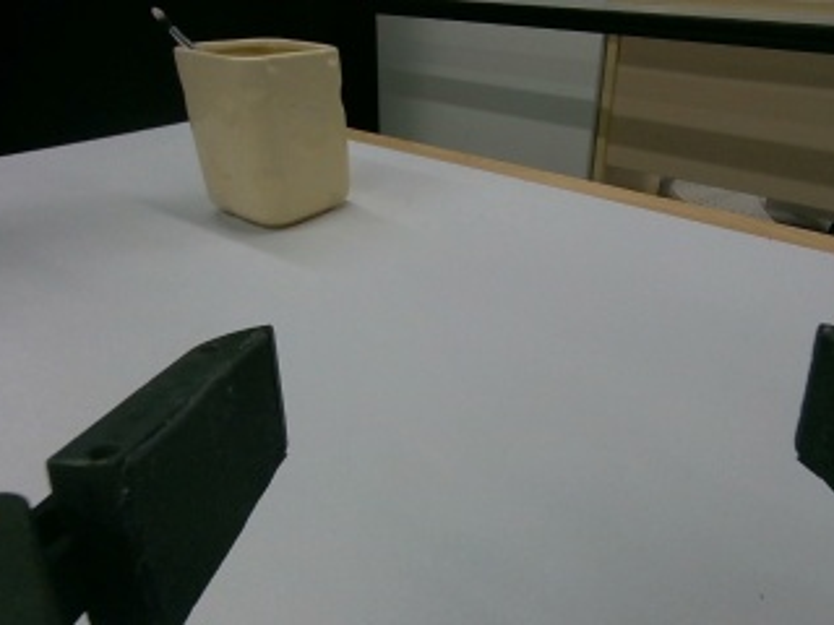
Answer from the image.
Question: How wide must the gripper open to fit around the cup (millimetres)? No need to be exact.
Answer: About 97 mm

